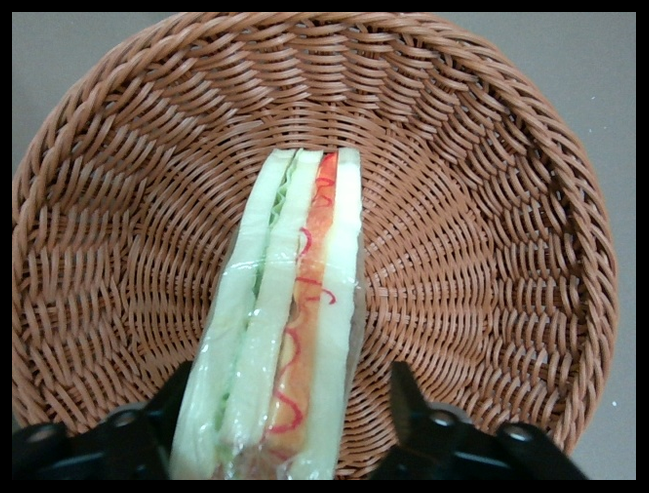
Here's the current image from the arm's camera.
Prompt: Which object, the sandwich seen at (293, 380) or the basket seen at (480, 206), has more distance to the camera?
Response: the basket

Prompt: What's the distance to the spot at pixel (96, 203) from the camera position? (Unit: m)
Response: 0.193 m

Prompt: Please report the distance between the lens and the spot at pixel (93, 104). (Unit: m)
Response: 0.164 m

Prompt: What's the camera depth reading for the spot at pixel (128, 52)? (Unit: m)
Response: 0.164 m

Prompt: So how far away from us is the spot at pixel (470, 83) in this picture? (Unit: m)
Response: 0.174 m

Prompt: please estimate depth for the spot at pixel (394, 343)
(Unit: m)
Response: 0.220 m

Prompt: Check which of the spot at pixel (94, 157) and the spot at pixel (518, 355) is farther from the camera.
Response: the spot at pixel (518, 355)

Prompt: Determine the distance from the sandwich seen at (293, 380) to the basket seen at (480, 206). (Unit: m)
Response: 0.150 m

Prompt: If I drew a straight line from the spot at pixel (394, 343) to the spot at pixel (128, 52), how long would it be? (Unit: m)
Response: 0.197 m

